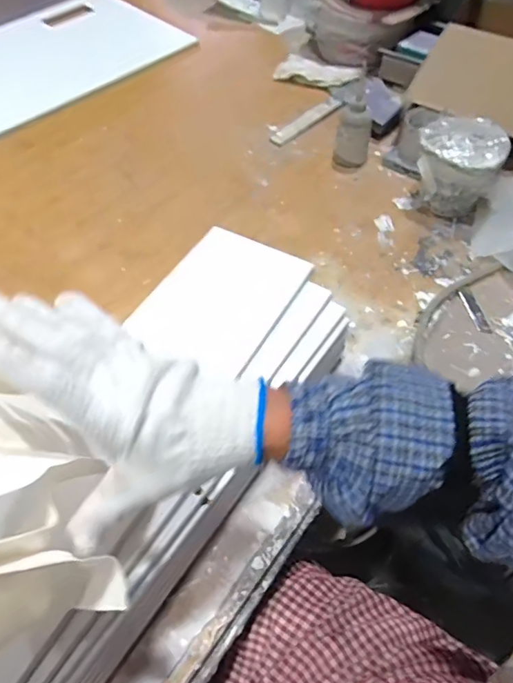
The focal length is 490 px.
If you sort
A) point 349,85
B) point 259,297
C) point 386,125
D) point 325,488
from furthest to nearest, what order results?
point 349,85, point 386,125, point 259,297, point 325,488

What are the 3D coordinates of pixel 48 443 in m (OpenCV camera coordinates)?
(-0.142, 0.070, 0.338)

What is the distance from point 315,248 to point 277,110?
1.370 ft

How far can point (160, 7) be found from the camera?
1363 mm

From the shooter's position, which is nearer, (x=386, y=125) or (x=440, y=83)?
(x=386, y=125)

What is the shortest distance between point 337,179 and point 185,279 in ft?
1.508

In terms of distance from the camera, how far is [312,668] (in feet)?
1.576

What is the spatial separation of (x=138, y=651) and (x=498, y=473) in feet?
1.204

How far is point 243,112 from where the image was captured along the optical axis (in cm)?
104.9

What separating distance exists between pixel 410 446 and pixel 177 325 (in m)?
0.320

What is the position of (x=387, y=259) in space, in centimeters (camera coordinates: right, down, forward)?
(20.8, -13.0, 78.1)

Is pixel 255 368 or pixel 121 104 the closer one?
pixel 255 368

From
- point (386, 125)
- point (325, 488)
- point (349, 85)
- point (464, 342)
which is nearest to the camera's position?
point (325, 488)

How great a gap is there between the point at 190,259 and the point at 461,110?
86.3cm

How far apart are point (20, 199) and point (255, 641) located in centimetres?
78.3

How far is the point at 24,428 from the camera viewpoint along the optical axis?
0.335 metres

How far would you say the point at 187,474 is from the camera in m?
0.291

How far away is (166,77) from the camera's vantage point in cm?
113.9

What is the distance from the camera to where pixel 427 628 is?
0.523 metres

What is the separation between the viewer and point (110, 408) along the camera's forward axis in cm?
27.8

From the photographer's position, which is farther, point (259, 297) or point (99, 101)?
point (99, 101)

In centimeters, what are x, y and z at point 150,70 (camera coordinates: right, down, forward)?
(-24.6, -63.0, 116.9)

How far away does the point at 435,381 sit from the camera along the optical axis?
0.328 m
